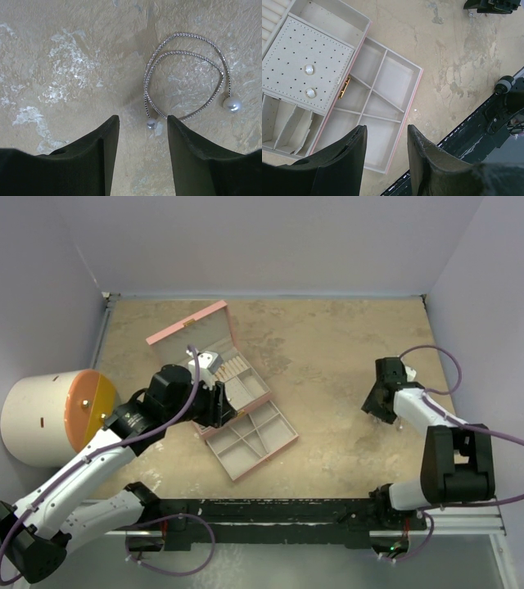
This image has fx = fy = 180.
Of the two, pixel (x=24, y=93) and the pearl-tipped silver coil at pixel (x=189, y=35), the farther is pixel (x=24, y=93).
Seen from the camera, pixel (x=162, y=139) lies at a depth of 17.6 cm.
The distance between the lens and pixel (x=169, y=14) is 13.1 cm.
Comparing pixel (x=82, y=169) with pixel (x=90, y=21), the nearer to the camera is pixel (x=82, y=169).
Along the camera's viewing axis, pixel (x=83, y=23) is 13.9 cm out.
